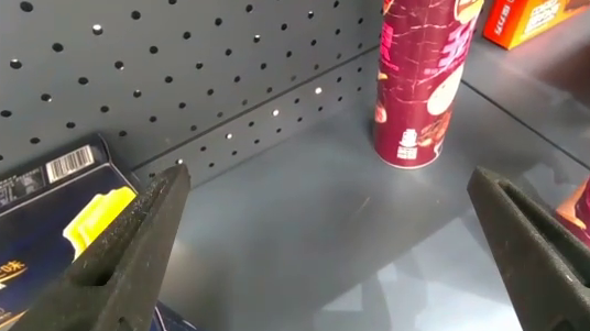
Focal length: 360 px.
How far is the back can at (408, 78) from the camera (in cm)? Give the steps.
Real size ≈ 5.8 cm
Edges: (378, 76), (459, 83)
Size in pixels = √((459 − 378)² + (83 − 76)²) = 81 px
Depth = focal length × real size / size in pixels = 360 × 5.8 / 81 = 25.8 cm
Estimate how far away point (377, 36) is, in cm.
33.7
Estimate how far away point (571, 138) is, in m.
0.331
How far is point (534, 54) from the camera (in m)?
0.388
